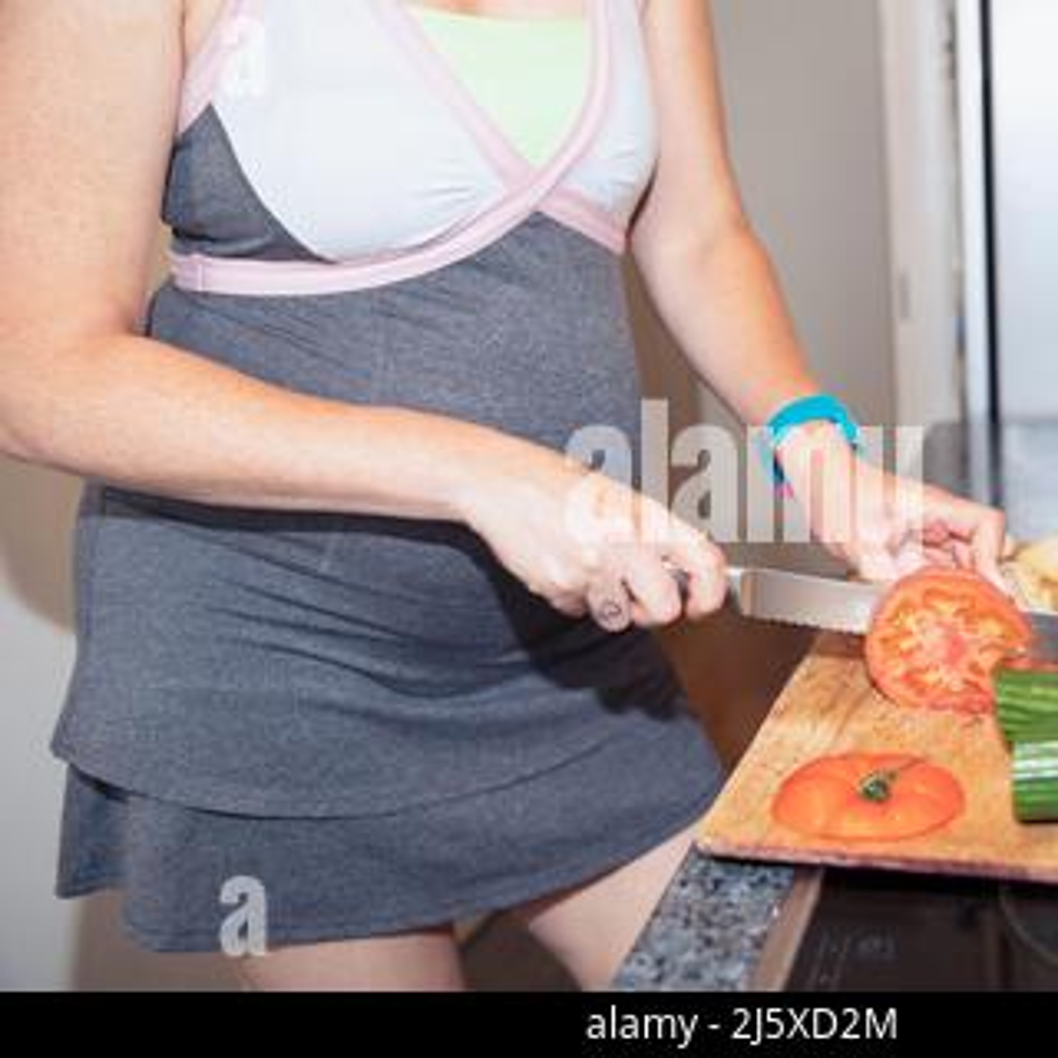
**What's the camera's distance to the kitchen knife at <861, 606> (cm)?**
The camera is 109.1 cm from the kitchen knife at <861, 606>.

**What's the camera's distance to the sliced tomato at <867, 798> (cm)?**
The camera is 92.6 cm from the sliced tomato at <867, 798>.

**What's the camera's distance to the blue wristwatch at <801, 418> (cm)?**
The camera is 120.8 cm from the blue wristwatch at <801, 418>.

